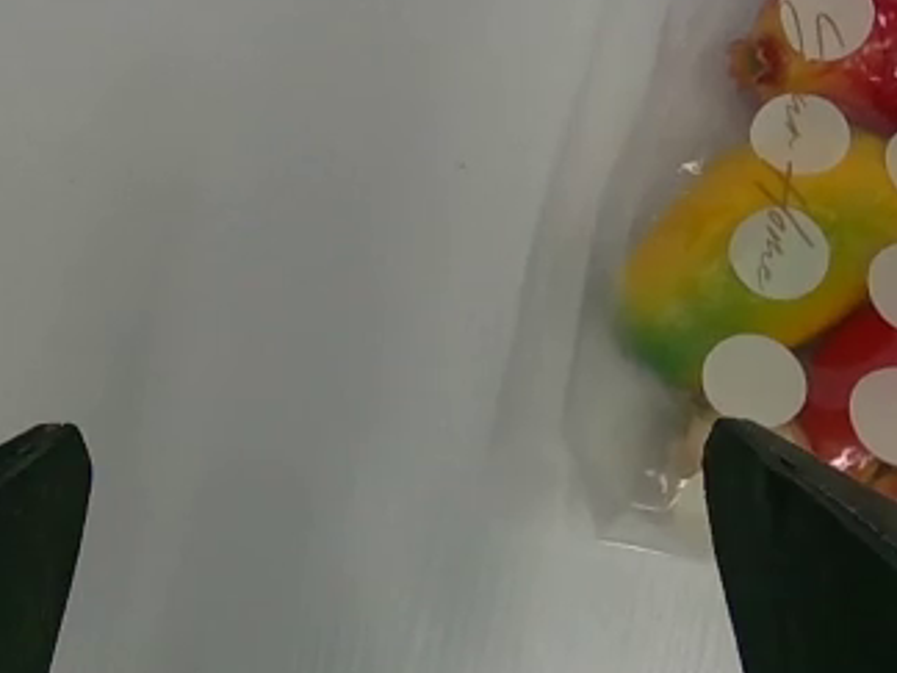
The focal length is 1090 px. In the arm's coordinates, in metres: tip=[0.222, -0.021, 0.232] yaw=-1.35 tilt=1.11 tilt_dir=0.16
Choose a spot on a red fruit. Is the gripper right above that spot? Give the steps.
Red fruit: pixel (829, 40)
Going straight down, the gripper lands at: (327, 525)
Offset right in the image ≈ 0.154 m
Offset up in the image ≈ 0.148 m
Image right, in the arm's axes = (cos(yaw), sin(yaw)) = (cos(-1.35), sin(-1.35)) = (0.219, -0.976)
Image up, in the arm's axes = (-sin(yaw), cos(yaw)) = (0.976, 0.219)
Move = offset right × image right + offset up × image up = 0.154 × (0.219, -0.976) + 0.148 × (0.976, 0.219) = (0.178, -0.118) m
New position = tip + move = (0.222, -0.021) + (0.178, -0.118) = (0.400, -0.139) m
Distance to move = √(0.178² + (-0.118)²) = 0.214 m
Lined up (within 0.02 m)? 0.214 ≥ 0.02, so no
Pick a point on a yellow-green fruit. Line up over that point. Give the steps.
Yellow-green fruit: pixel (707, 283)
Going straight down, the gripper lands at: (327, 525)
Offset right in the image ≈ 0.112 m
Offset up in the image ≈ 0.070 m
Image right, in the arm's axes = (cos(yaw), sin(yaw)) = (cos(-1.35), sin(-1.35)) = (0.219, -0.976)
Image up, in the arm's axes = (-sin(yaw), cos(yaw)) = (0.976, 0.219)
Move = offset right × image right + offset up × image up = 0.112 × (0.219, -0.976) + 0.070 × (0.976, 0.219) = (0.093, -0.094) m
New position = tip + move = (0.222, -0.021) + (0.093, -0.094) = (0.315, -0.115) m
Distance to move = √(0.093² + (-0.094)²) = 0.132 m
Lined up already (within 0.02 m)? 0.132 ≥ 0.02, so no
